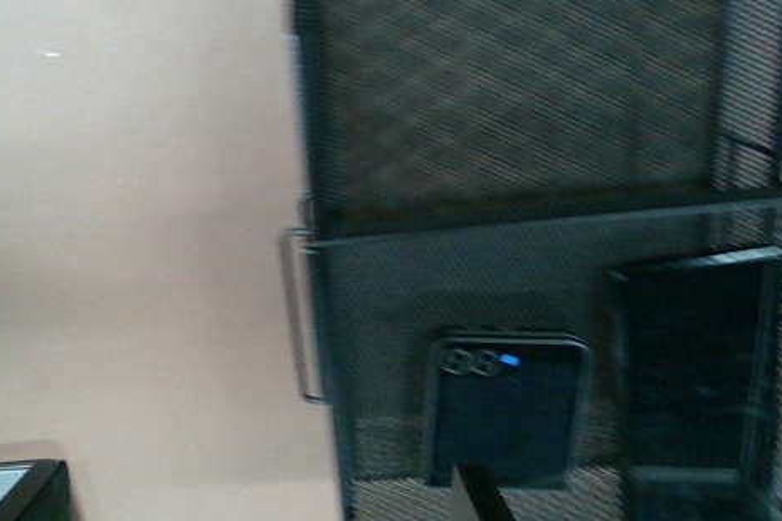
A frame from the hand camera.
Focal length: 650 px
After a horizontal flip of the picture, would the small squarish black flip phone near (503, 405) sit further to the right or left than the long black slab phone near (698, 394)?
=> Right
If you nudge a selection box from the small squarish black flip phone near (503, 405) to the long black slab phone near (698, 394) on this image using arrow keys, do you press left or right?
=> Right
